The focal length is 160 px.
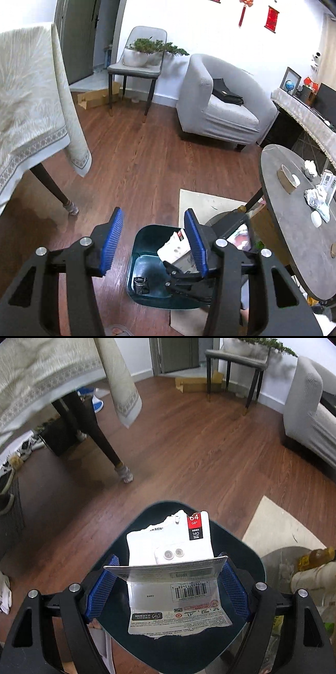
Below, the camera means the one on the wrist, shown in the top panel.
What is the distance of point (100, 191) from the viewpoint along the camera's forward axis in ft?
2.421

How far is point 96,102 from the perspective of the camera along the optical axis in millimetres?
1285

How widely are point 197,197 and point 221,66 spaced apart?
1198 millimetres

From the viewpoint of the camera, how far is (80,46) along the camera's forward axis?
1492mm

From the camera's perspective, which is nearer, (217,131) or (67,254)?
(67,254)

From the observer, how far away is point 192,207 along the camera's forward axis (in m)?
0.811

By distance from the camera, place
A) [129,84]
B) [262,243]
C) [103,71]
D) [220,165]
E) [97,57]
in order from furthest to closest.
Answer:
[103,71] > [97,57] > [129,84] > [220,165] > [262,243]

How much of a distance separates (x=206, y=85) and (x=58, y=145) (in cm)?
84.7

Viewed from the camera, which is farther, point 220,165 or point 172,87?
point 172,87

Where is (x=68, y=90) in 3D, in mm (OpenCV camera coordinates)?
(-216, -176, 270)

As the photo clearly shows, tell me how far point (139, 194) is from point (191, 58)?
1.056 m

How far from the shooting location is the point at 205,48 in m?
1.160

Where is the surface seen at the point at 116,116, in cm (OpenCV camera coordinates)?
(-43.3, -43.9, 125.6)

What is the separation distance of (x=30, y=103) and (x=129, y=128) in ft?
3.309

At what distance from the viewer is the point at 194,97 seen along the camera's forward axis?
0.933 meters

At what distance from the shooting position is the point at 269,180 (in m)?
0.268

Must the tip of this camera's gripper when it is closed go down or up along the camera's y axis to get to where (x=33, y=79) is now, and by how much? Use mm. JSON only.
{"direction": "up", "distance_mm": 195}

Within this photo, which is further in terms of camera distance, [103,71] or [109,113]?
[103,71]

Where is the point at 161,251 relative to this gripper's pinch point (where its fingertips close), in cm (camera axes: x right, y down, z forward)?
(0.2, 12.6, 15.0)

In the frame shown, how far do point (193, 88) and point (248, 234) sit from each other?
96.8 cm

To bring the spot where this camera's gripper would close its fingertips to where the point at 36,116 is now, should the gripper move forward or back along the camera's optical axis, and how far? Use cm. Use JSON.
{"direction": "forward", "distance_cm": 7.9}

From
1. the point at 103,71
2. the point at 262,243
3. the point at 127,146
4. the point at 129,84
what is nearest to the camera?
the point at 262,243

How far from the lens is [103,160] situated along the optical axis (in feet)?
2.908

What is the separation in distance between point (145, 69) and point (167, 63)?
0.417m

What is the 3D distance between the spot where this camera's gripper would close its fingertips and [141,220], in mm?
609

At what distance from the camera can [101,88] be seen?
1.676m

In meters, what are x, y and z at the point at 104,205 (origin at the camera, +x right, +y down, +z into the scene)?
(-0.298, 0.177, 0.693)
